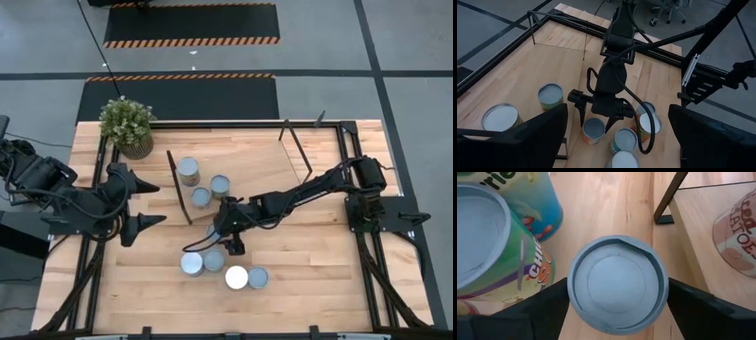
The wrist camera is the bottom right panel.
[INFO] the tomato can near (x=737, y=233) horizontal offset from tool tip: Right 3.2 inches
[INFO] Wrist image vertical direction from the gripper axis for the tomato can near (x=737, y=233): Up
